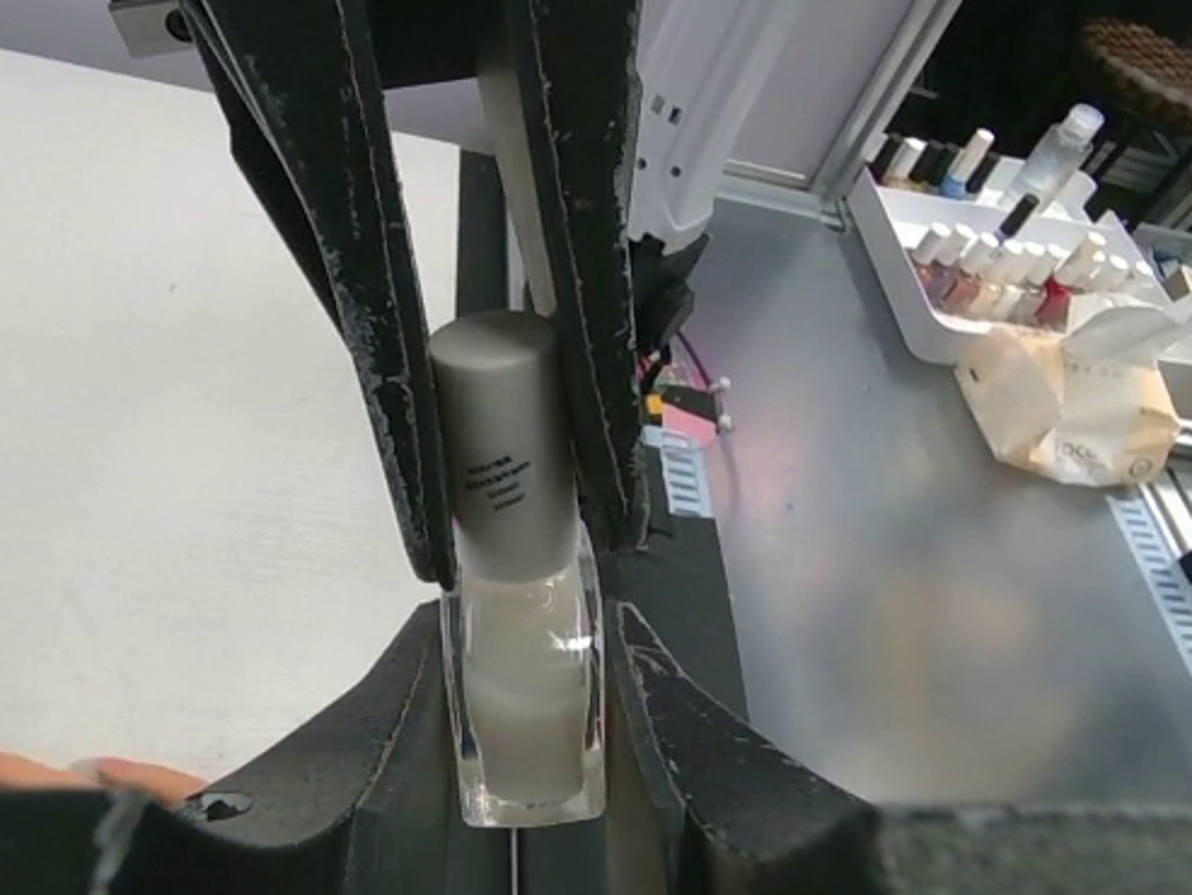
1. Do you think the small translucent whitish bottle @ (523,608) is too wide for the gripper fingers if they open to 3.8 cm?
no
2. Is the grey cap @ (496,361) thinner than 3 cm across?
yes
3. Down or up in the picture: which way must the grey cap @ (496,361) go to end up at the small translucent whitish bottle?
down
